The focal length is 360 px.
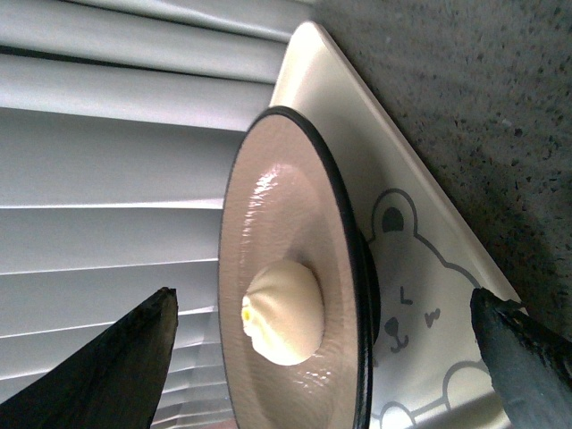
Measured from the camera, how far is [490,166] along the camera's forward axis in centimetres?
12.8

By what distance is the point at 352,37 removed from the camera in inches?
8.43

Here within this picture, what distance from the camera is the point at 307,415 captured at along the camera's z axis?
0.659ft

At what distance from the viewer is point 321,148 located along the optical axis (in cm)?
15.4

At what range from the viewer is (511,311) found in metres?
0.09

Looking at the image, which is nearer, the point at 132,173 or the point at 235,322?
the point at 235,322

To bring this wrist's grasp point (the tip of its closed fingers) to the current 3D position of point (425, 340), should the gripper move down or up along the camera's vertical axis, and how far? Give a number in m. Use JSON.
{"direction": "down", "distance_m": 0.031}

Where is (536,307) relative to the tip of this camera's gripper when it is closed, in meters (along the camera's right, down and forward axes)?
(0.072, 0.006, 0.013)

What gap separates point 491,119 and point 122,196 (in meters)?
0.34

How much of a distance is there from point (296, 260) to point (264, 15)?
0.19 meters

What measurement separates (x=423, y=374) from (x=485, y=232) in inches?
2.72

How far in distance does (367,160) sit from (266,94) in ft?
0.54

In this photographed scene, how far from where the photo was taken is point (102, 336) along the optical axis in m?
0.07

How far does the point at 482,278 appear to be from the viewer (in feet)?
0.41

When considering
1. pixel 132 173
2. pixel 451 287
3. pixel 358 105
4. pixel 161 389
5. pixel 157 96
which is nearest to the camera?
pixel 161 389

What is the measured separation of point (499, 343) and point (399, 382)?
0.10 meters

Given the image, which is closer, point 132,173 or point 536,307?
point 536,307

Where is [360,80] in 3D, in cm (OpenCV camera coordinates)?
(4.2, -7.8, 20.1)

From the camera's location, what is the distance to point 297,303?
18.7 centimetres

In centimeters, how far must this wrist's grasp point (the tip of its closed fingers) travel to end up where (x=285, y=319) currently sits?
8.9

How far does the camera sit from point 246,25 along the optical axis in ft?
0.88

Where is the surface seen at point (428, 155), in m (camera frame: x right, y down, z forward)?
(0.063, -0.028, 0.156)

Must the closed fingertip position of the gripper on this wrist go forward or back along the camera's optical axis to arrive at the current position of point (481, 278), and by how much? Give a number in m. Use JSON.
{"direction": "forward", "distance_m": 0.027}

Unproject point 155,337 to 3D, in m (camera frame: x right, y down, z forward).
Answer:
(-0.031, 0.028, 0.085)

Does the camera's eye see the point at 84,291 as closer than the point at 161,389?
No

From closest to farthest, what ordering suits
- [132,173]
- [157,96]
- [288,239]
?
[288,239], [157,96], [132,173]

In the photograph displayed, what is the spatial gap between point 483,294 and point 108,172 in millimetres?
353
